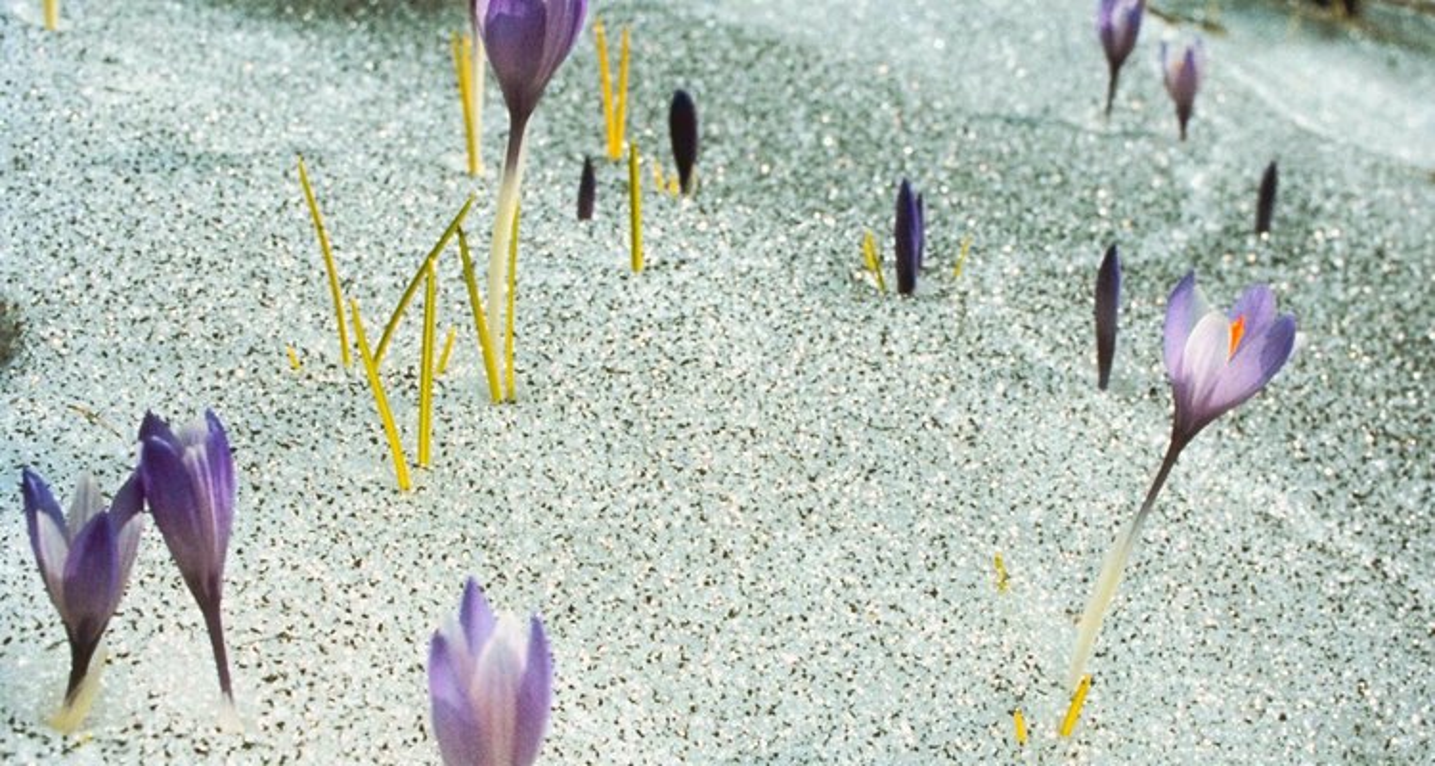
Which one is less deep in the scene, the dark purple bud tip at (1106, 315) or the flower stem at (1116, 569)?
the flower stem
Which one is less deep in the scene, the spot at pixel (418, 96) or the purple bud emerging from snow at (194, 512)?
the purple bud emerging from snow at (194, 512)
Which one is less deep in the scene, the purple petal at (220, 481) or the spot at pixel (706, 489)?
the purple petal at (220, 481)
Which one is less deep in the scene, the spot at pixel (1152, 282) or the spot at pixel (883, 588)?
the spot at pixel (883, 588)
